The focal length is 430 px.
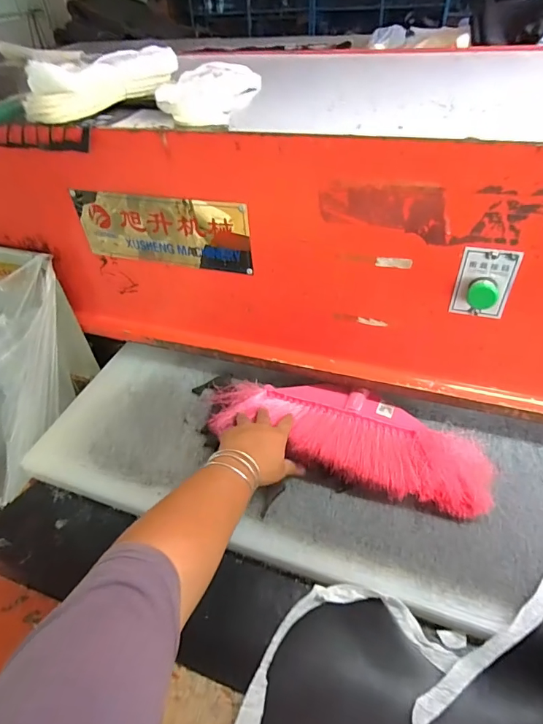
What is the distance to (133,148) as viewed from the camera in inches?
20.94

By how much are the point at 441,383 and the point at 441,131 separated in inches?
12.81

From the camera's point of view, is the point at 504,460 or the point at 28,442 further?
the point at 28,442

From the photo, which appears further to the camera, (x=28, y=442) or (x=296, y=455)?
(x=28, y=442)

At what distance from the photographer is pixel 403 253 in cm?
51.8

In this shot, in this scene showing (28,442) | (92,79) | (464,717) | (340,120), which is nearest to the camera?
(464,717)

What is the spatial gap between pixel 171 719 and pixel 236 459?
261 millimetres

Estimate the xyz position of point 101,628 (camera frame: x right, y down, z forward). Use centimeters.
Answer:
(-10.3, 16.1, 26.0)

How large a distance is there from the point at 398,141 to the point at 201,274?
0.33 m

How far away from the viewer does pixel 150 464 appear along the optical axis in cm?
63.3

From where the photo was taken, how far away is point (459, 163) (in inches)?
16.99

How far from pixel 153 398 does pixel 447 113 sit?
583 millimetres

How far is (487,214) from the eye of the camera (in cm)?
45.5

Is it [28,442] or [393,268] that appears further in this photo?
[28,442]

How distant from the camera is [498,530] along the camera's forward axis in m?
0.53

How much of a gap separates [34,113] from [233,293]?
0.34m

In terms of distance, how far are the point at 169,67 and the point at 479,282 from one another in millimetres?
583

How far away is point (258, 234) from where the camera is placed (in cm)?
56.8

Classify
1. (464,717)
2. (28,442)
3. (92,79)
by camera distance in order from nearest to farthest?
(464,717) → (92,79) → (28,442)

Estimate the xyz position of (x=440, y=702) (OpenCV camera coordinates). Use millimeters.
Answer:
(171, 345, 435)

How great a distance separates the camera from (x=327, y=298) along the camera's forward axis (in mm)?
598

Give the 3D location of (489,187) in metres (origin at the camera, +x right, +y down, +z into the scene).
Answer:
(0.222, -0.177, 0.436)

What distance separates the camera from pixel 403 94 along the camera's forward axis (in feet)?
1.90
